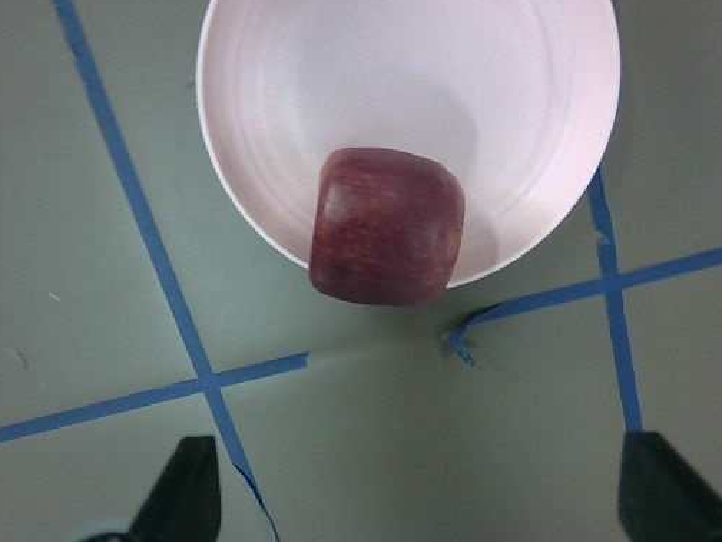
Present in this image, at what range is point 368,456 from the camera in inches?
16.54

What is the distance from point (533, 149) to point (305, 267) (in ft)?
0.432

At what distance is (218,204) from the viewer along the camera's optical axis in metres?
0.367

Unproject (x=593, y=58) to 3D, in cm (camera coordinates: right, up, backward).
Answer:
(10.9, 10.0, -31.6)

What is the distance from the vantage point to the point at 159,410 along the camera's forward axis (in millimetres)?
412

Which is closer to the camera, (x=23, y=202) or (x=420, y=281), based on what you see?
(x=420, y=281)

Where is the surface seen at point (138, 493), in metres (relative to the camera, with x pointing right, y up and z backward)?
(-0.145, -0.145, -0.434)

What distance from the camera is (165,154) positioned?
0.359 meters

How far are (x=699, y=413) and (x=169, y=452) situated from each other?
12.97 inches

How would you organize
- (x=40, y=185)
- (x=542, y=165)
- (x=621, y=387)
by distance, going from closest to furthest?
1. (x=542, y=165)
2. (x=40, y=185)
3. (x=621, y=387)

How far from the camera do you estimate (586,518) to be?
43.2cm

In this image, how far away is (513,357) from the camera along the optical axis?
39.4 cm

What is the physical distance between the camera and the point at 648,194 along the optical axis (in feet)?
1.177

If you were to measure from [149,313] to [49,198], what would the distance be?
0.270 ft

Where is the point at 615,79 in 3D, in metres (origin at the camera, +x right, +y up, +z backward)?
(0.118, 0.089, -0.312)

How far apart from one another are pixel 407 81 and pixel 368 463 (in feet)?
0.767

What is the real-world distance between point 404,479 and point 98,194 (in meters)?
0.251

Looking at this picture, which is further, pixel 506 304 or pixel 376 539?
pixel 376 539

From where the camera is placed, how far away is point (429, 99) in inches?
13.45

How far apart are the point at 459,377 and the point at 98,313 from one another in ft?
0.706

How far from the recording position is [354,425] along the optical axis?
41.3 cm

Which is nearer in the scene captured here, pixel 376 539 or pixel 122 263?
pixel 122 263

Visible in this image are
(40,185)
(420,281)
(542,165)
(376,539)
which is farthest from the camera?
(376,539)
